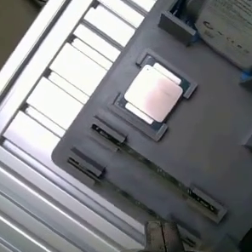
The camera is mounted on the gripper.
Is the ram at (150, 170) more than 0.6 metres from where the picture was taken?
nope
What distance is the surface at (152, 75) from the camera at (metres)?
0.299
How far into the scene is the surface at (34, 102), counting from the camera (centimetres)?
32.4
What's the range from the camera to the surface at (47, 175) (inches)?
12.8
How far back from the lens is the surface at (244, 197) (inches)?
12.2
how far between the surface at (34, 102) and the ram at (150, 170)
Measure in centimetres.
12.8
